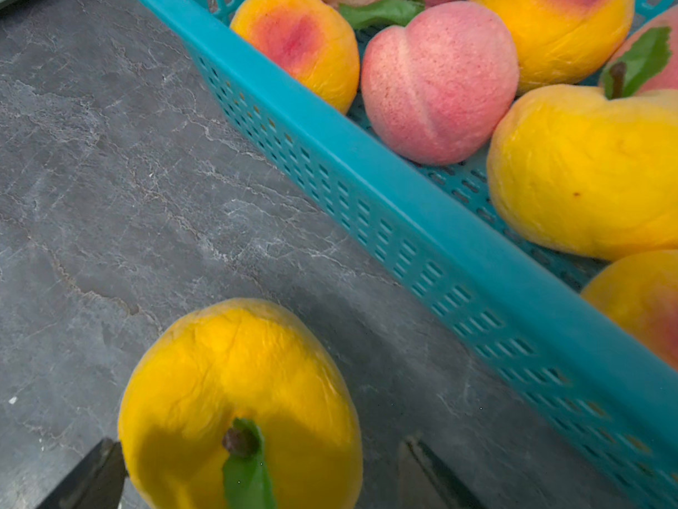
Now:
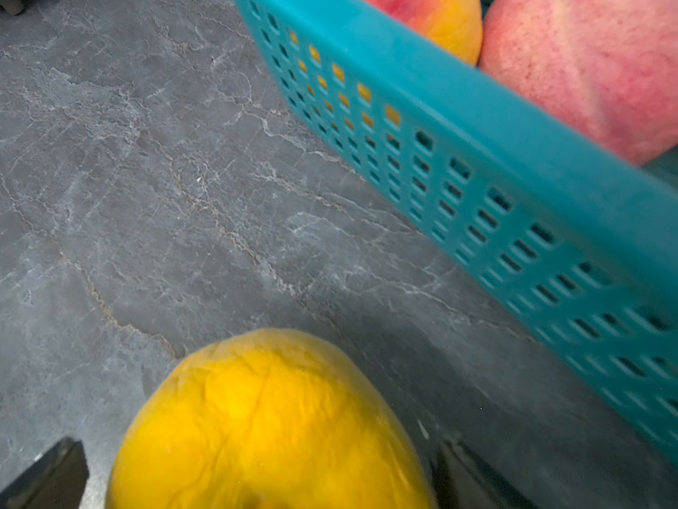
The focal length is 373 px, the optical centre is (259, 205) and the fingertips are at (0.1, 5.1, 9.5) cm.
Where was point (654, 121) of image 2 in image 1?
[460, 127]
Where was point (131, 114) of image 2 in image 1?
[91, 121]
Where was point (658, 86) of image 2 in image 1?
[459, 103]
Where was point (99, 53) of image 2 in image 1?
[61, 69]
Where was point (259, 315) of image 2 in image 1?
[199, 278]
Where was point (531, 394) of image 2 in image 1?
[393, 321]
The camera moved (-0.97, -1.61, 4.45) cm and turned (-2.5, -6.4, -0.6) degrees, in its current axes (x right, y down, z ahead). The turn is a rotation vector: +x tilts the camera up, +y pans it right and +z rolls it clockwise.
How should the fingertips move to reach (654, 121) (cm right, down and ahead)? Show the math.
Same point in image 1: (460, 127)
Lens distortion: small
Without the rotation = (460, 127) rotated by (2.5, 6.4, 0.6) degrees = (521, 106)
Shift in x = 521 − 654 = -133 px
Pixels from centre = 521 − 259 = 262 px
Depth = (focal length × move right − pixels from centre × move ahead) / shift = (373 × (-0.97) − 262 × 4.45) / (-133) = (-361.81 − 1165.9) / (-133) = -1527.71 / (-133) = 11.5 cm
Right of the camera ≈ 12.2 cm
Down from the camera ≈ -2.4 cm
From the fingertips = (right, down, depth) − fingertips = (12.2, -2.4, 11.5) − (0.1, 5.1, 9.5) = (12.1, -7.5, 2.0) cm
Would the fingertips close on that exact spot? no
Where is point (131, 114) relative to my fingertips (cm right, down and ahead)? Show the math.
Same point in image 1: (91, 121)
Lens distortion: small
Without the rotation = (91, 121) rotated by (2.5, 6.4, 0.6) degrees = (138, 106)
Shift in y = 106 − 114 = -8 px, too small to triangulate
Depth by eye ≈ 22.0 cm
Right of the camera ≈ -7.6 cm
Down from the camera ≈ -5.0 cm
From the fingertips = (right, down, depth) − fingertips = (-7.6, -5.0, 22.0) − (0.1, 5.1, 9.5) = (-7.7, -10.1, 12.5) cm
Would the fingertips close on that exact spot? no
